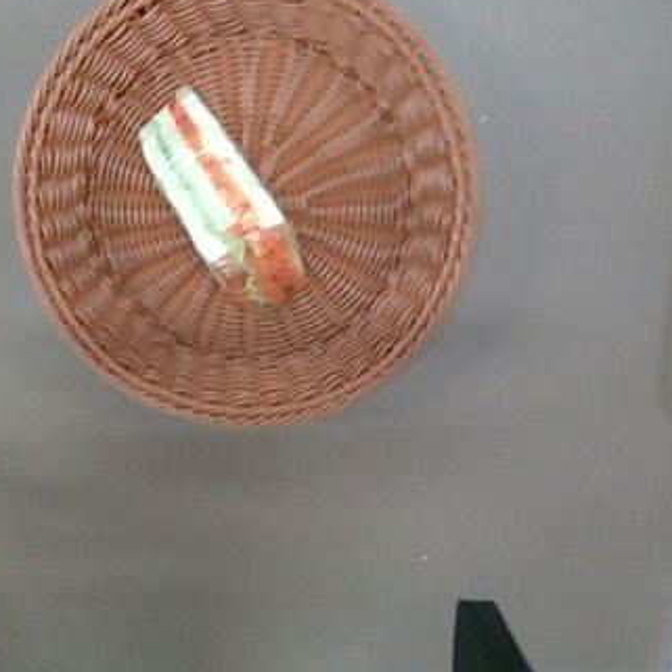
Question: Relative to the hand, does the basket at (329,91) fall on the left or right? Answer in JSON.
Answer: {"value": "right"}

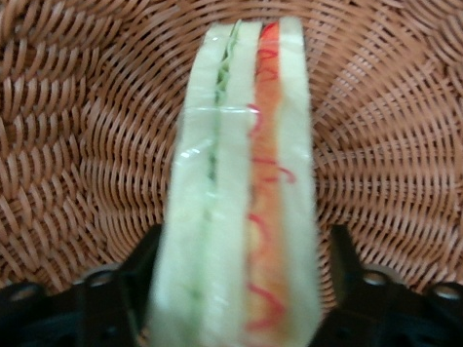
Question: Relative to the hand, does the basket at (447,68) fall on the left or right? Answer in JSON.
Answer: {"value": "right"}

